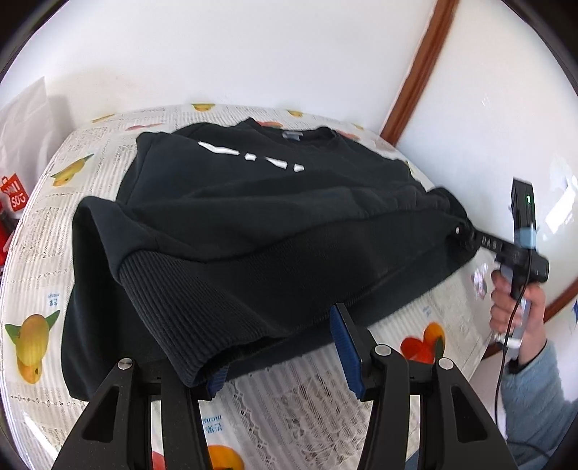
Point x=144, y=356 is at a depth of 11 centimetres.
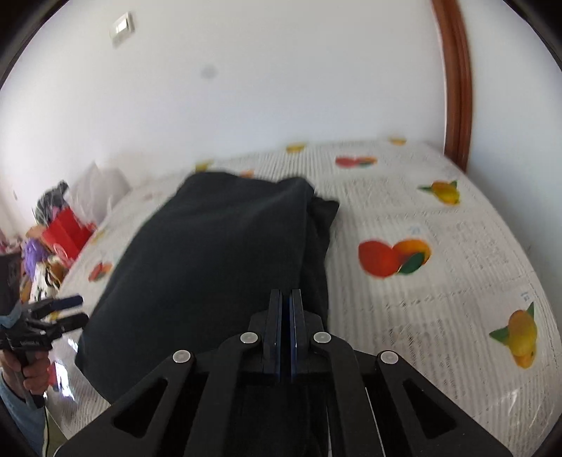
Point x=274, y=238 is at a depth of 16 centimetres.
